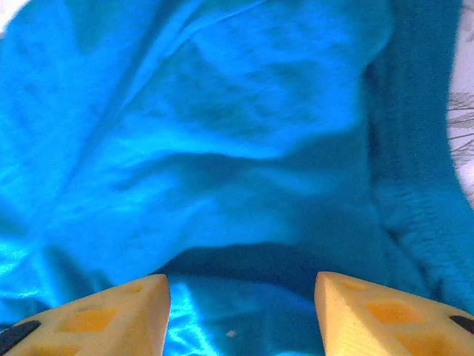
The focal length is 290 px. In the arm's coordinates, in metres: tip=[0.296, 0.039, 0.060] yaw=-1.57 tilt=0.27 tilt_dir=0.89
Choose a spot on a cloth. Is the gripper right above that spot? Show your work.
Cloth: pixel (239, 148)
Spot straight below the gripper: (257, 242)
Gap right in the picture ≈ -0.007 m
Gap up in the picture ≈ 0.040 m
Picture right, in the arm's axes = (cos(yaw), sin(yaw)) = (cos(-1.57), sin(-1.57)) = (0.001, -1.000)
Picture up, in the arm's axes = (-sin(yaw), cos(yaw)) = (1.000, 0.001)
Move = gap right × picture right + gap up × picture up = -0.007 × (0.001, -1.000) + 0.040 × (1.000, 0.001) = (0.040, 0.007) m
New position = tip + move = (0.296, 0.039) + (0.040, 0.007) = (0.336, 0.046) m
Distance to move = √(0.040² + 0.007²) = 0.041 m
Lined up (within 0.02 m)? 0.041 ≥ 0.02, so no
